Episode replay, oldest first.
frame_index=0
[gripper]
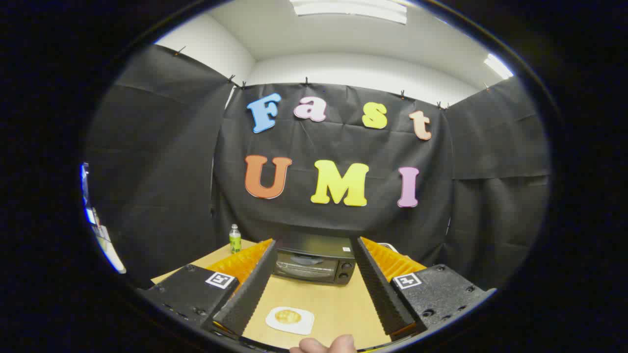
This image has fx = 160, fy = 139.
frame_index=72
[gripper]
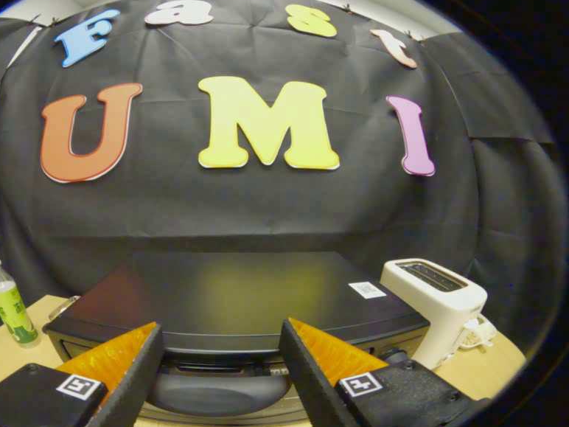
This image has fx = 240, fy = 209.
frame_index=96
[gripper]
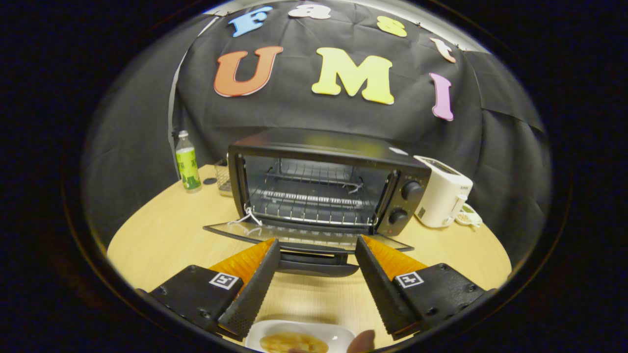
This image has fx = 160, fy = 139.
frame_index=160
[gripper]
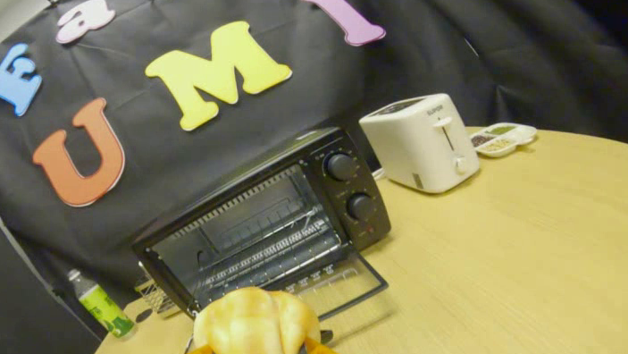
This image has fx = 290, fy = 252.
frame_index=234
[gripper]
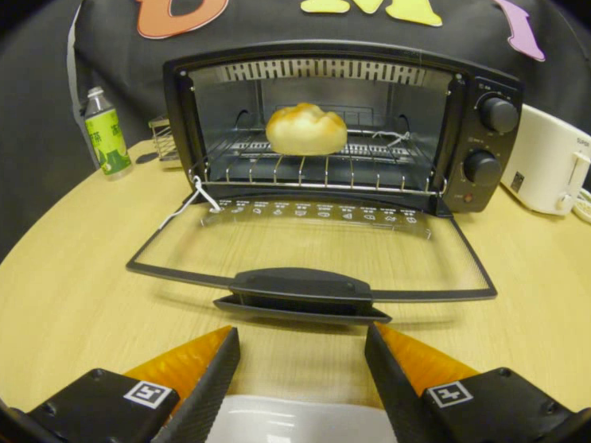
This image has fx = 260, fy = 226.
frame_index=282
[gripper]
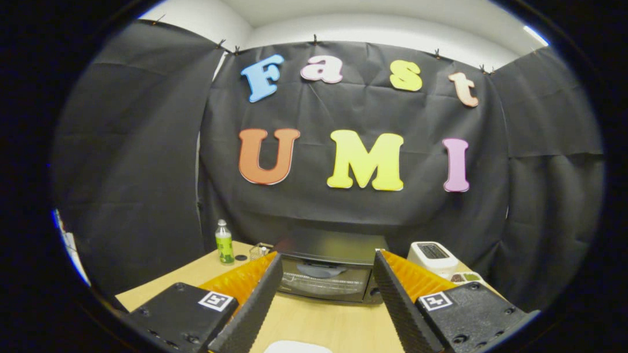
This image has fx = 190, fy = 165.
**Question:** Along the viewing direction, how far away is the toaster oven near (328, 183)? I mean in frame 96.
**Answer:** 0.435 metres

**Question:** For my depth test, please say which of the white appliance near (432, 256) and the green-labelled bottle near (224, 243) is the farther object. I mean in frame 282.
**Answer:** The green-labelled bottle

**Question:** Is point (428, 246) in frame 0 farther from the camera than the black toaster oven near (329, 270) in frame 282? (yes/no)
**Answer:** Yes

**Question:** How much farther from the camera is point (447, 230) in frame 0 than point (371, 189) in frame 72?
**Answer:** 0.263 metres

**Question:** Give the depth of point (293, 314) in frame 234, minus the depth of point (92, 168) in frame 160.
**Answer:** -0.527 metres

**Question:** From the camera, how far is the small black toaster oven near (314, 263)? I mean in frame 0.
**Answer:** 0.513 metres

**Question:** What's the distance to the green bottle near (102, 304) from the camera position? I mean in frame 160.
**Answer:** 0.416 metres

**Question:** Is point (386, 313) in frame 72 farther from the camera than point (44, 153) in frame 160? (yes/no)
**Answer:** No

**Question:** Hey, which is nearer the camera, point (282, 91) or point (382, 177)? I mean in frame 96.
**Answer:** Point (382, 177)

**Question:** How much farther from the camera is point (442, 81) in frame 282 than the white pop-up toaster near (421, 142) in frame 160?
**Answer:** 0.365 metres

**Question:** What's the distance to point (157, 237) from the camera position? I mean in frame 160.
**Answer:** 0.337 metres

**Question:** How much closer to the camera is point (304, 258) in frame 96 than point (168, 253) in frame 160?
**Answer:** 0.213 metres

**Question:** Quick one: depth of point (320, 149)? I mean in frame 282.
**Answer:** 0.867 metres

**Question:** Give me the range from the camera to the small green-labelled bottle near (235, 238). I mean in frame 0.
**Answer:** 0.663 metres

